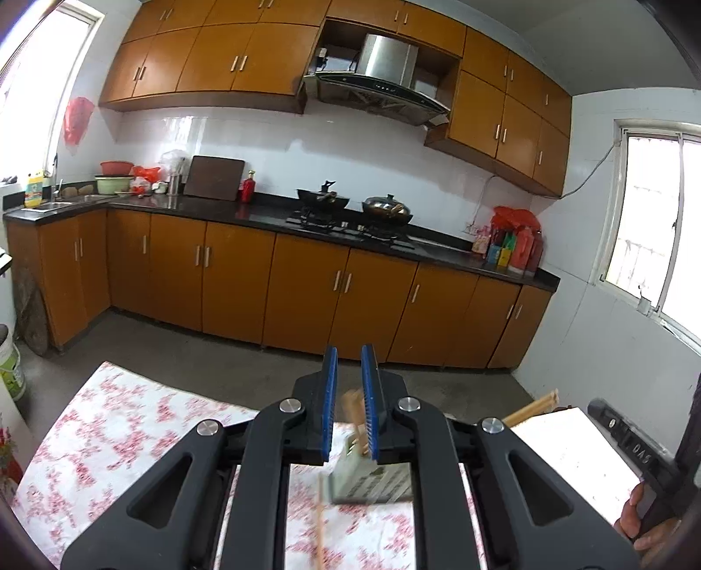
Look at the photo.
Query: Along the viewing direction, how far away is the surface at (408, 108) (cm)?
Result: Approximately 135 centimeters.
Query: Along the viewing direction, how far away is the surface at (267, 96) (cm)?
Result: Approximately 122 centimeters.
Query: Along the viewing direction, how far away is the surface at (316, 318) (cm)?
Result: Approximately 145 centimeters.
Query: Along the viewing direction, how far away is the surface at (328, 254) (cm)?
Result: Approximately 134 centimeters.
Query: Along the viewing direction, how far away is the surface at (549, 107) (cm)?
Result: Approximately 128 centimeters.
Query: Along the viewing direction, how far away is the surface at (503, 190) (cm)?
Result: Approximately 186 centimeters.
